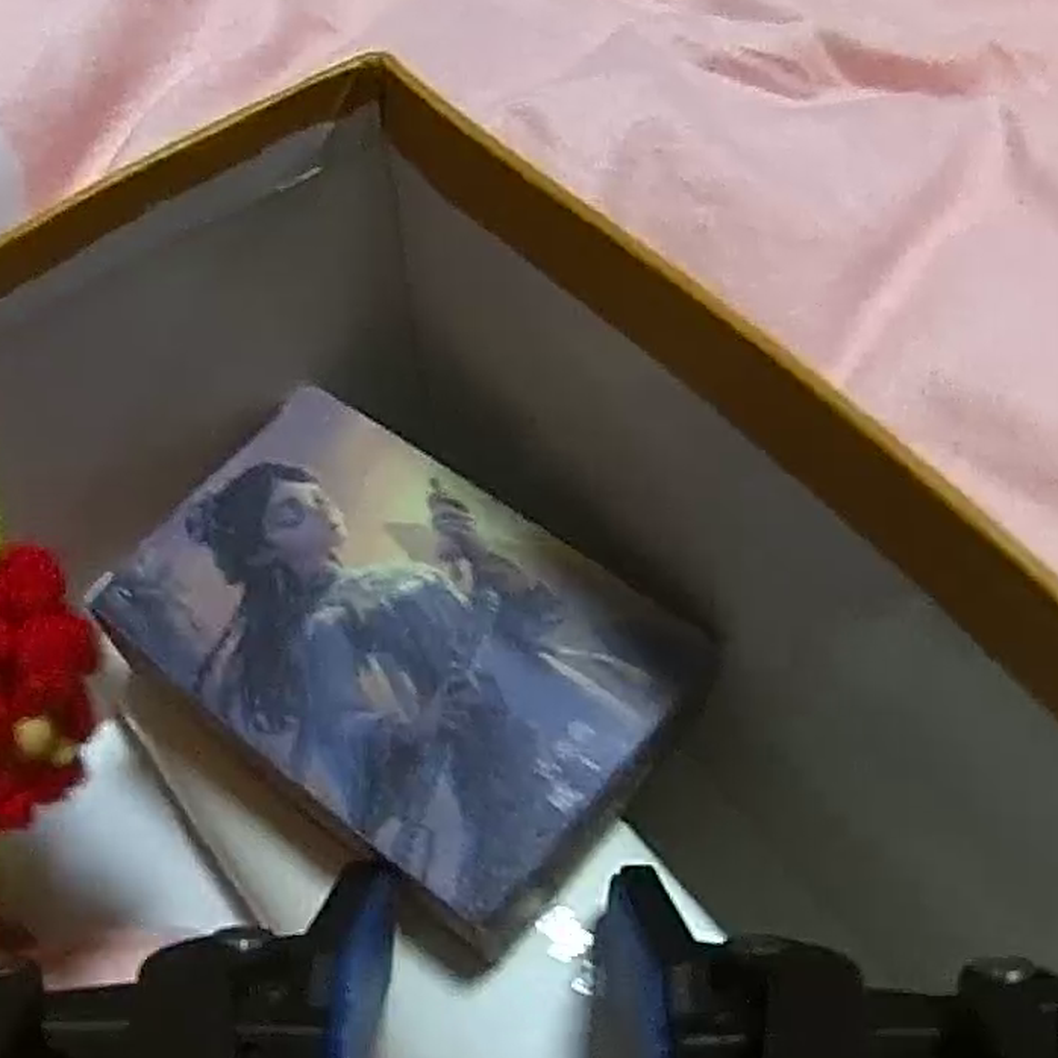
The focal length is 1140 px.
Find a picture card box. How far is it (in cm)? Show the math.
Position in the image: (400, 651)
Edges: (283, 790), (516, 513)
Apparent size = sqrt((516 - 283)**2 + (790 - 513)**2) = 362 px
Real size ~ 5.8 cm
Depth = focal length * real size / apparent size = 1140 * 5.8 / 362 = 18.3 cm
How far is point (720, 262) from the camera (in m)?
0.248
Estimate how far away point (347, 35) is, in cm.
30.0
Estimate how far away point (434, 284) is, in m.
0.183
